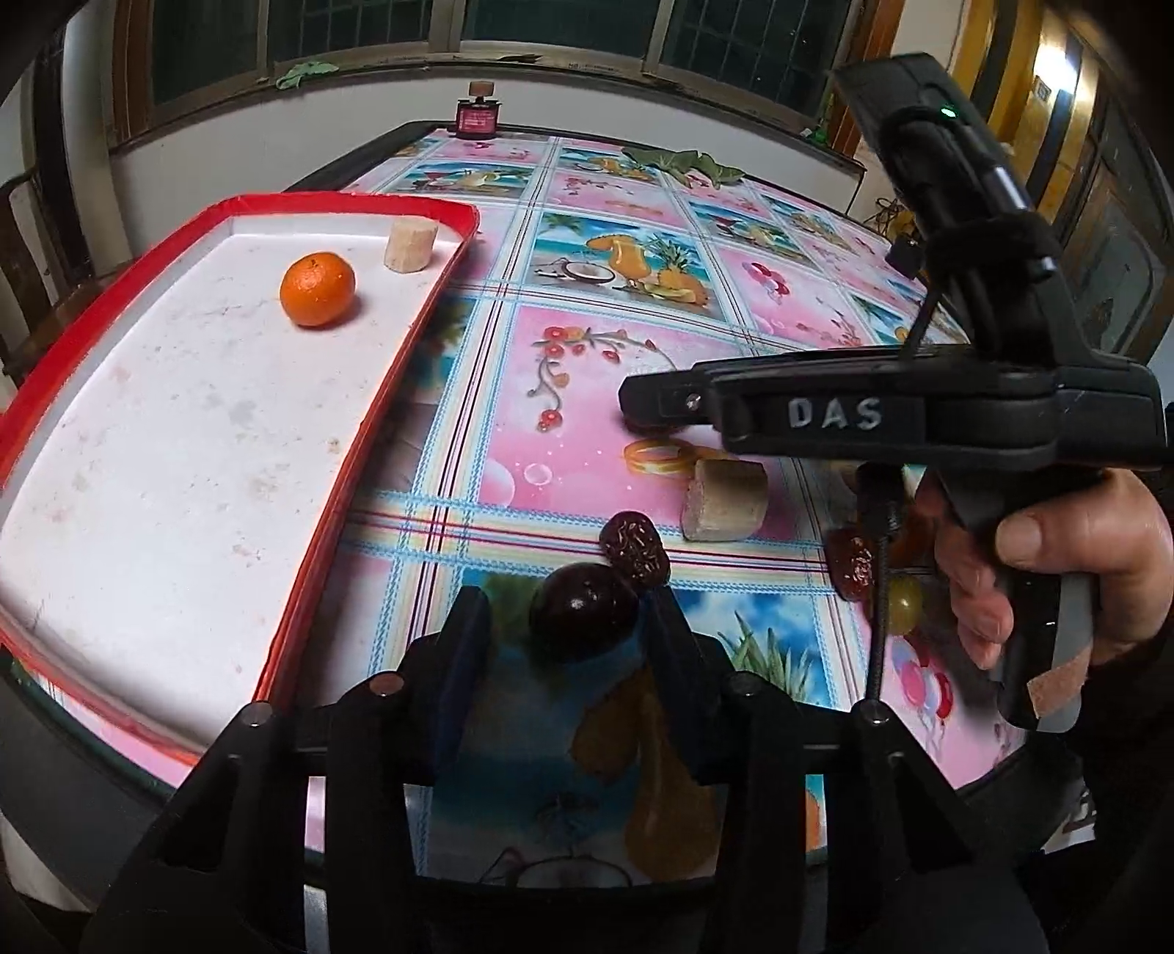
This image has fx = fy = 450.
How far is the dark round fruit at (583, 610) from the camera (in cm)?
12.1
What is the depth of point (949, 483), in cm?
9.4
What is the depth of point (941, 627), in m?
0.144
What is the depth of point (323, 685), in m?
0.104
